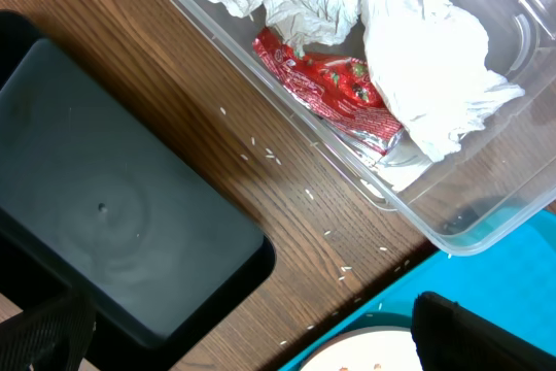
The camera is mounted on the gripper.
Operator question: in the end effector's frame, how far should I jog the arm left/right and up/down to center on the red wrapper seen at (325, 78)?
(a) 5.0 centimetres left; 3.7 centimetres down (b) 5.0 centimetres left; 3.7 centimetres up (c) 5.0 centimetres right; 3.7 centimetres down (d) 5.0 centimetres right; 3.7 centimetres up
(d)
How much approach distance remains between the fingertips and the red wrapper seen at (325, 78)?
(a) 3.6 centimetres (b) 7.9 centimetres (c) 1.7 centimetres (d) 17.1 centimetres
(d)
